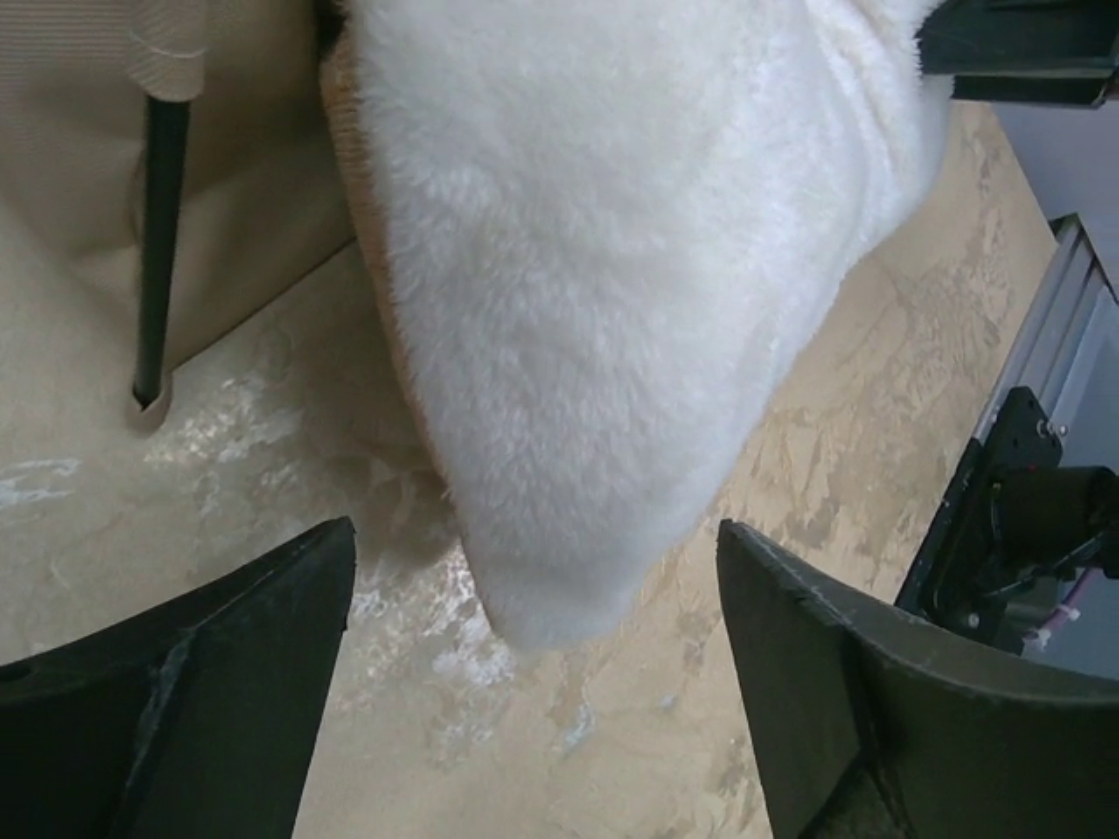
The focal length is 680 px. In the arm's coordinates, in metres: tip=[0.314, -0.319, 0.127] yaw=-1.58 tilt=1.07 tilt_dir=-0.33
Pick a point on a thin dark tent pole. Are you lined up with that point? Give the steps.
Thin dark tent pole: at (168, 117)
Spot straight below the gripper: (532, 537)
Error right in the image ≈ -0.075 m
Error up in the image ≈ 0.071 m
Image right, in the arm's axes = (cos(yaw), sin(yaw)) = (cos(-1.58), sin(-1.58)) = (-0.009, -1.000)
Image up, in the arm's axes = (-sin(yaw), cos(yaw)) = (1.000, -0.009)
Move = error right × image right + error up × image up = -0.075 × (-0.009, -1.000) + 0.071 × (1.000, -0.009) = (0.072, 0.074) m
New position = tip + move = (0.314, -0.319) + (0.072, 0.074) = (0.386, -0.245) m
Distance to move = √(0.072² + 0.074²) = 0.103 m
Lined up (within 0.02 m)? 0.103 ≥ 0.02, so no
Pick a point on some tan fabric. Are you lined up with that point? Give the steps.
Tan fabric: at (266, 217)
Spot straight below the gripper: (532, 537)
Error right in the image ≈ -0.053 m
Error up in the image ≈ 0.084 m
Image right, in the arm's axes = (cos(yaw), sin(yaw)) = (cos(-1.58), sin(-1.58)) = (-0.009, -1.000)
Image up, in the arm's axes = (-sin(yaw), cos(yaw)) = (1.000, -0.009)
Move = error right × image right + error up × image up = -0.053 × (-0.009, -1.000) + 0.084 × (1.000, -0.009) = (0.084, 0.052) m
New position = tip + move = (0.314, -0.319) + (0.084, 0.052) = (0.398, -0.267) m
Distance to move = √(0.084² + 0.052²) = 0.099 m
Lined up (within 0.02 m)? 0.099 ≥ 0.02, so no
